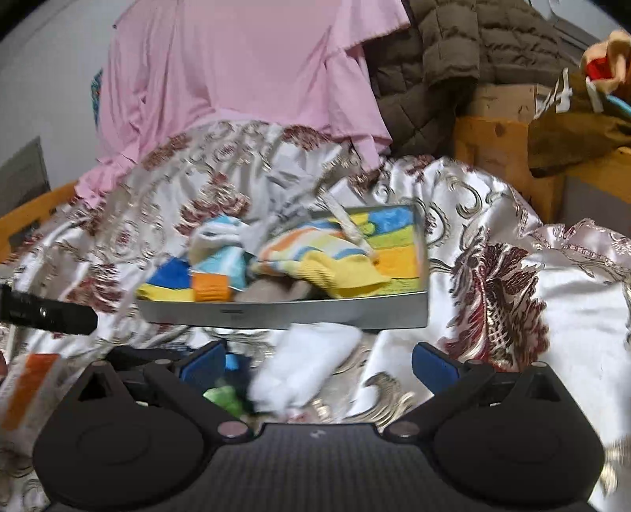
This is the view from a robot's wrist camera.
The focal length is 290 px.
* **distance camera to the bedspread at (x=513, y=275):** 195 millimeters
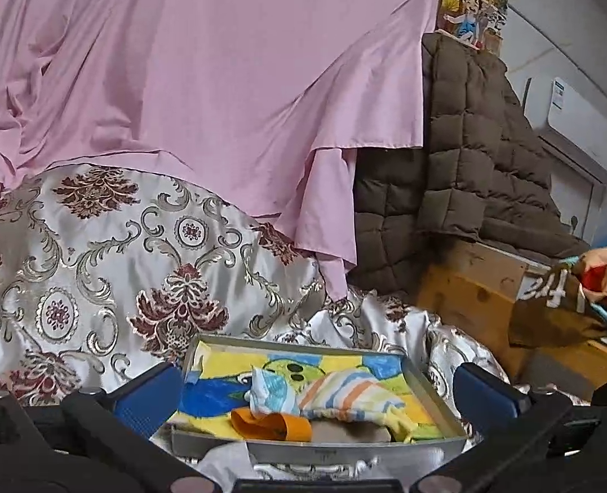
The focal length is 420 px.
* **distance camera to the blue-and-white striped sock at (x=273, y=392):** 485 millimeters
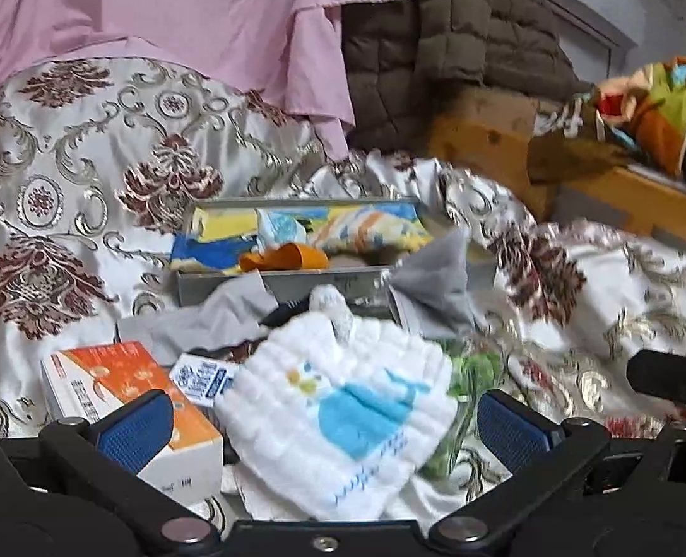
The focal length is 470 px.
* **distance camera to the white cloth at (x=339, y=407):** 261 millimeters
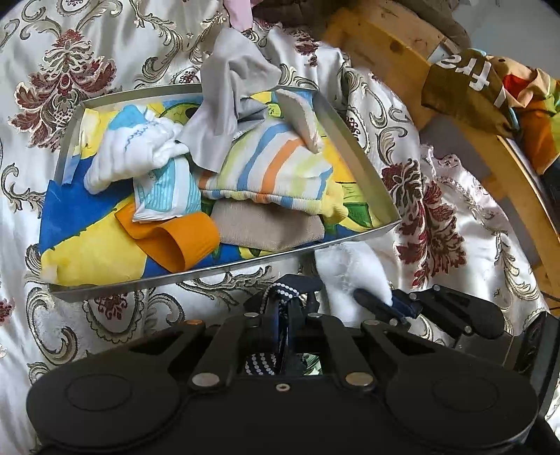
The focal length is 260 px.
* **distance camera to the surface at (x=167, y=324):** 194 millimeters
